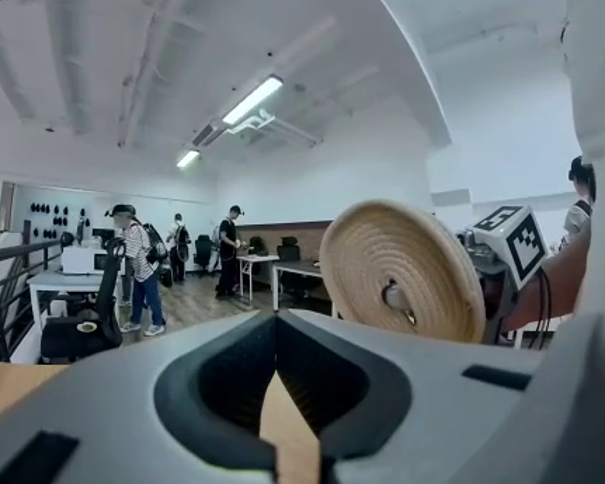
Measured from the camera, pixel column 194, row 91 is 247.1 cm away.
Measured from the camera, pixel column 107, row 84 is 191.3 cm away.
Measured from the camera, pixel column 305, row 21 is 149.7 cm away.
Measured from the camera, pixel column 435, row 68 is 191.5 cm away.
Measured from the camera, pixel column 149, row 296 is 206.9 cm away.
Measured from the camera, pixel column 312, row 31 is 159.1 cm away.
